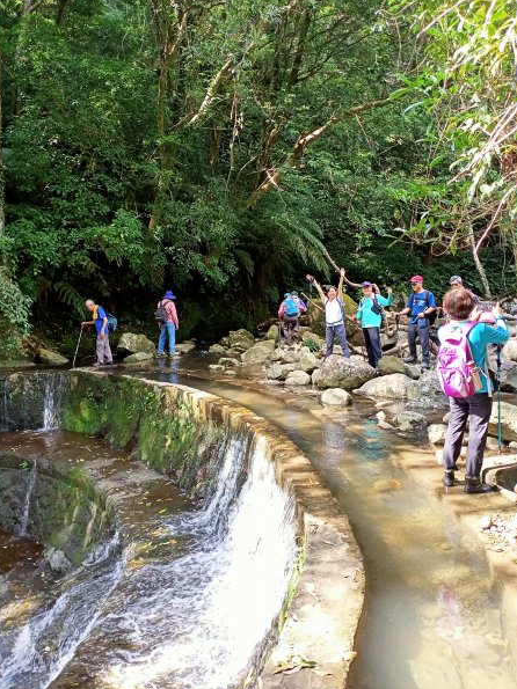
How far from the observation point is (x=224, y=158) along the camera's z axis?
16507mm

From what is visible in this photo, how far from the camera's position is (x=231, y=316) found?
17810 millimetres

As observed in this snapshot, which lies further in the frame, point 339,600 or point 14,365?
point 14,365

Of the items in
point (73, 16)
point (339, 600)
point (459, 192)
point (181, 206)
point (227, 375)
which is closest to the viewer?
point (339, 600)

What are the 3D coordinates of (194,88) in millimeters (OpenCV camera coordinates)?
(-1508, -6003, 12834)

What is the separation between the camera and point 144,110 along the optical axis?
43.3ft

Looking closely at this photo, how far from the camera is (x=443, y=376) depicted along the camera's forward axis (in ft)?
15.1

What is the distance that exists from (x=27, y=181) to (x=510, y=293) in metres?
18.0

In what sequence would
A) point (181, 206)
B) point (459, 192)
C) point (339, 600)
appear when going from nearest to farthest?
point (339, 600), point (459, 192), point (181, 206)

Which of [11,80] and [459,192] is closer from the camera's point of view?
[459,192]

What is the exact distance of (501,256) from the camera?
24738 millimetres

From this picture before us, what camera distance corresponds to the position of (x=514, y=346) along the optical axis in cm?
1132

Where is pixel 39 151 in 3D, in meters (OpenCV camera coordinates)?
(-4.86, -4.30, 12.17)

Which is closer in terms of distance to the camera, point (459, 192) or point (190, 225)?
point (459, 192)

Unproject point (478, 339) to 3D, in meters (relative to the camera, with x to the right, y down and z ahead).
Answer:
(1.80, -0.04, 4.51)

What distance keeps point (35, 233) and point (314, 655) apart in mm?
11360

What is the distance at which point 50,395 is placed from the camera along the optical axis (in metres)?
10.4

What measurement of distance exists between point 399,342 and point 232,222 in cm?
514

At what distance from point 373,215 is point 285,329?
13.8ft

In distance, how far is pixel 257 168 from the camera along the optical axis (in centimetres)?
1471

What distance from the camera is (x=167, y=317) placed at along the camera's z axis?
1327 centimetres

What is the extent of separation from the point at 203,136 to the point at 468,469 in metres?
13.0

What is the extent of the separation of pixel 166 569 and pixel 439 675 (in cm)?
321
